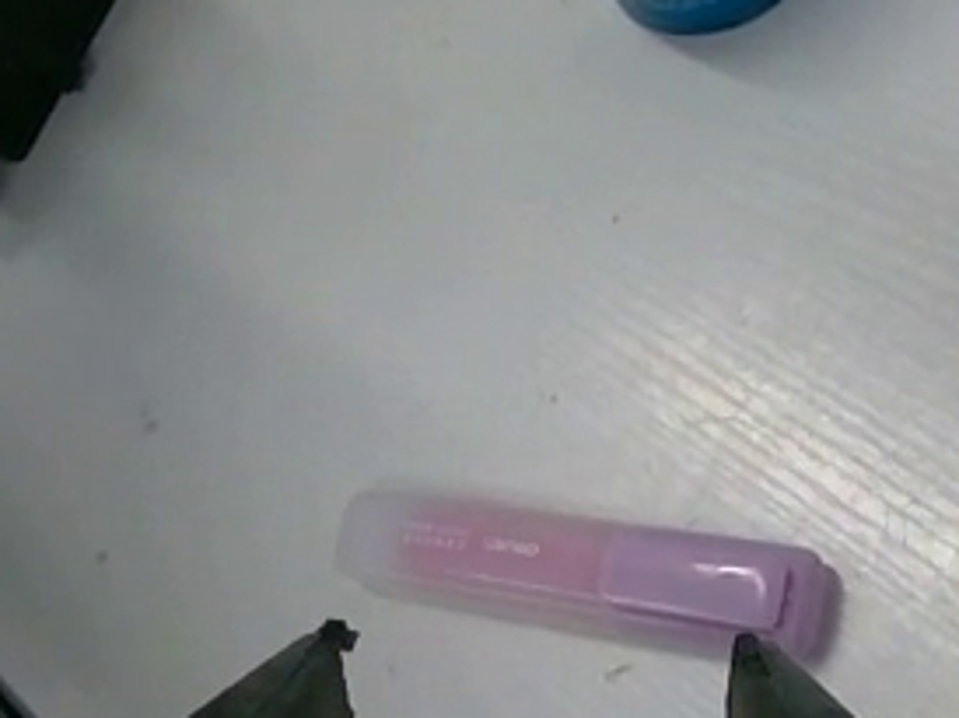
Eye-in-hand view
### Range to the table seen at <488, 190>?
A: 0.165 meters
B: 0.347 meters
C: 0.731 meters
B

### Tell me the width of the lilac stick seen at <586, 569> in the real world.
0.026 meters

